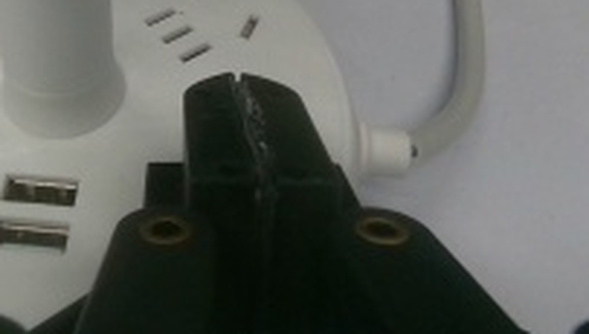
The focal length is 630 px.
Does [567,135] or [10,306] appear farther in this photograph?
[567,135]

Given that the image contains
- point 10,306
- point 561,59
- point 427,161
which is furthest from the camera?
point 561,59

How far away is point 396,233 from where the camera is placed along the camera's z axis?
7.7cm

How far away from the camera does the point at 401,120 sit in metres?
0.17

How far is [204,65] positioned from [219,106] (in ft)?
0.12

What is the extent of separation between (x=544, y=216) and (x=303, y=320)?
0.10 metres

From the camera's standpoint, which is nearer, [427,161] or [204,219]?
[204,219]

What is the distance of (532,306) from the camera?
14.8 cm

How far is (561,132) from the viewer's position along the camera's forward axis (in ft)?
0.58

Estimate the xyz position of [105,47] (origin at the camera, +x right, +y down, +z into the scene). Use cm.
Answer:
(-3.3, -2.1, 10.6)

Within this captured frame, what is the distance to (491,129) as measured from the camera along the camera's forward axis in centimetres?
17.3

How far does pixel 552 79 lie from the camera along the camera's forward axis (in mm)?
187

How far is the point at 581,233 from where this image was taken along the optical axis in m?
0.16

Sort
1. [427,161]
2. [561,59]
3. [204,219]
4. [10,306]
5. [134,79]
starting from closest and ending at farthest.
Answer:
1. [204,219]
2. [10,306]
3. [134,79]
4. [427,161]
5. [561,59]

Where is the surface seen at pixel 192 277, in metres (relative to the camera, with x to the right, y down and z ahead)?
(-0.010, 0.011, 0.065)

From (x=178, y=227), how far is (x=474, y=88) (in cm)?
11.7

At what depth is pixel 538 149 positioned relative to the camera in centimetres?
17.2

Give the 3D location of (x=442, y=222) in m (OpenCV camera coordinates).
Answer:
(0.032, 0.012, 0.155)

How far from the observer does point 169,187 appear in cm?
8.6

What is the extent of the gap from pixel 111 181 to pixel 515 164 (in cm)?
10.3

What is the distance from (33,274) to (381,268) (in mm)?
59

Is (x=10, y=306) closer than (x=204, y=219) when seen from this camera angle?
No
